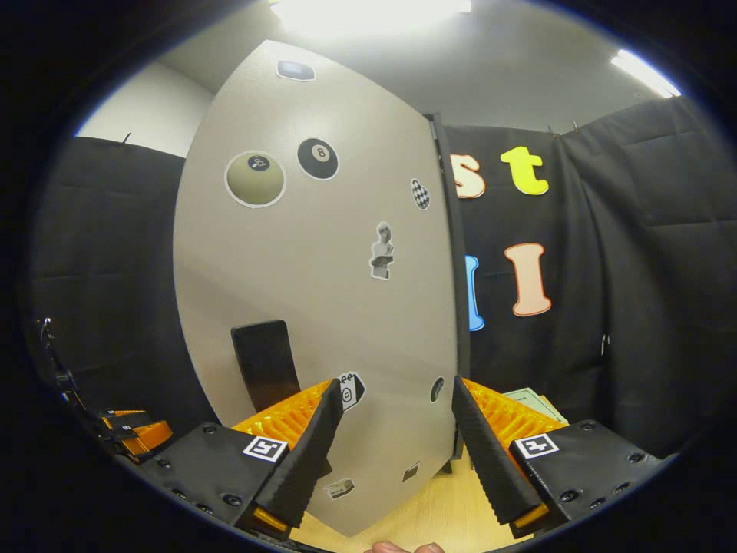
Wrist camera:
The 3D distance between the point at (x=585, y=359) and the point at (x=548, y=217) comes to 50.2 centimeters.
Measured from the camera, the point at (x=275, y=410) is 9.9 centimeters away.
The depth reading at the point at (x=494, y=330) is 57.8 centimeters.
